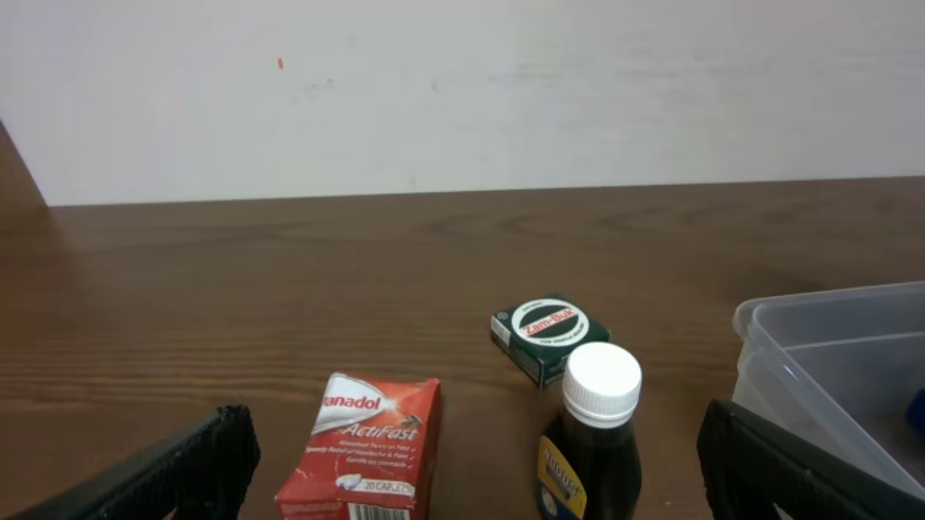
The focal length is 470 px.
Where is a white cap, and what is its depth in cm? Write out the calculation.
Location: (601, 382)
Endpoints: (593, 427), (610, 343)
Span in pixels = sqrt((610 - 593)^2 + (427 - 343)^2) = 86 px
True span ≈ 3.5 cm
Distance = focal length * true span / span in pixels = 470 * 3.5 / 86 = 19.1 cm
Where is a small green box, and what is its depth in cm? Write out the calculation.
Location: (544, 327)
Endpoints: (512, 357), (577, 307)
Span in pixels = sqrt((577 - 512)^2 + (357 - 307)^2) = 82 px
True span ≈ 6.2 cm
Distance = focal length * true span / span in pixels = 470 * 6.2 / 82 = 35.5 cm
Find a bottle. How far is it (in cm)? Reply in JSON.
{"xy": [588, 471], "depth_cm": 19.8}
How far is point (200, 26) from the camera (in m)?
0.54
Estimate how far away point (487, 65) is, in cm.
54.9
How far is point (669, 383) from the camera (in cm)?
32.7
